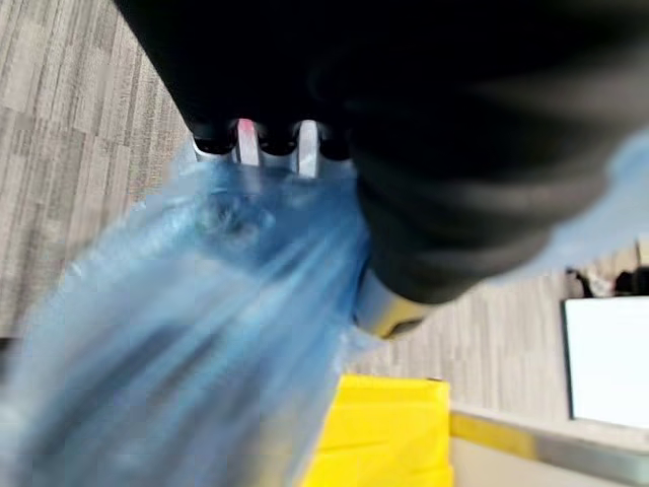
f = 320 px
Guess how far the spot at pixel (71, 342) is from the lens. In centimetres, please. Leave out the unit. 9.8
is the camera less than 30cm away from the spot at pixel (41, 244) no
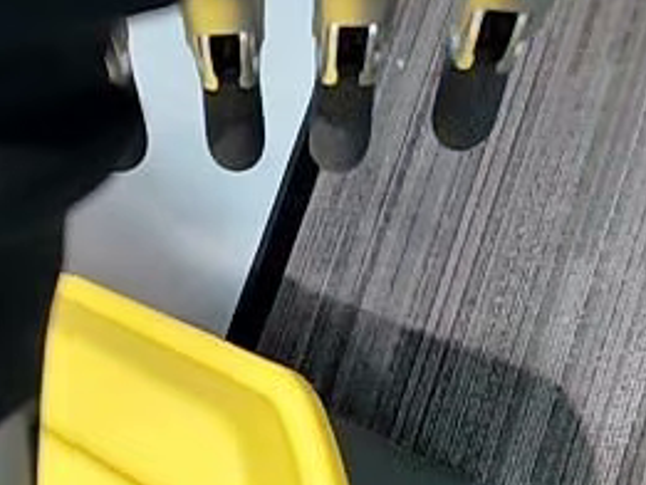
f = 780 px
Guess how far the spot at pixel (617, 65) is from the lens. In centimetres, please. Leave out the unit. 69.8
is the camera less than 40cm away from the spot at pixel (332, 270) no
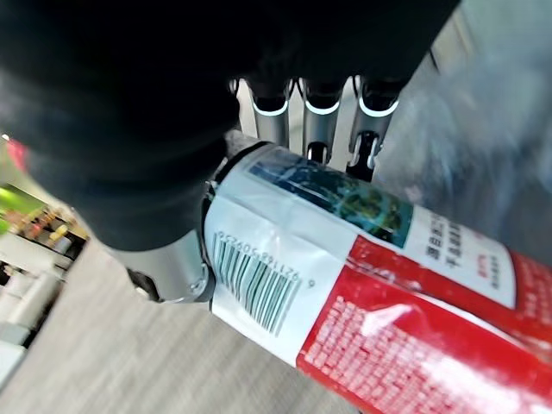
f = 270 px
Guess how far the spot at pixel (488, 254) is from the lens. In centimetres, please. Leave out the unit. 8.1
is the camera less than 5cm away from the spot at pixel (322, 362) no
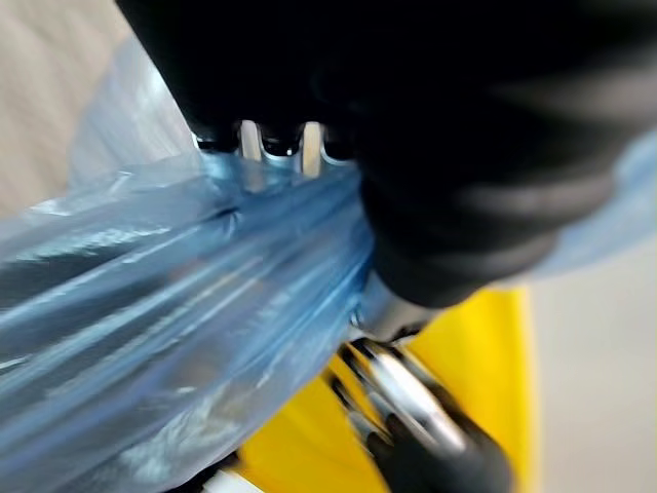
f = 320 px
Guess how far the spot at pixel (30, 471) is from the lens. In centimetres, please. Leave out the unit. 10.1
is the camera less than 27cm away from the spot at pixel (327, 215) yes
